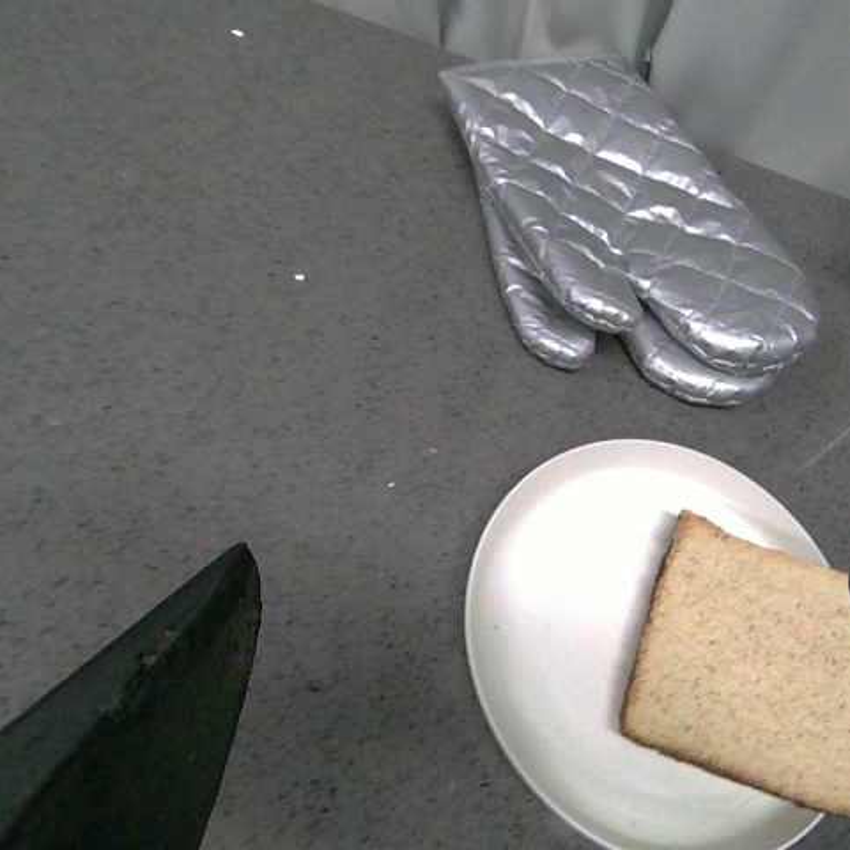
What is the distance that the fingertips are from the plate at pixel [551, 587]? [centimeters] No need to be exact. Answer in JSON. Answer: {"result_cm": 23}
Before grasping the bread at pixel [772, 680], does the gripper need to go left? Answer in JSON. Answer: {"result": false}
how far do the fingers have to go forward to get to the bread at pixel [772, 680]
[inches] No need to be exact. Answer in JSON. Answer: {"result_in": 5}
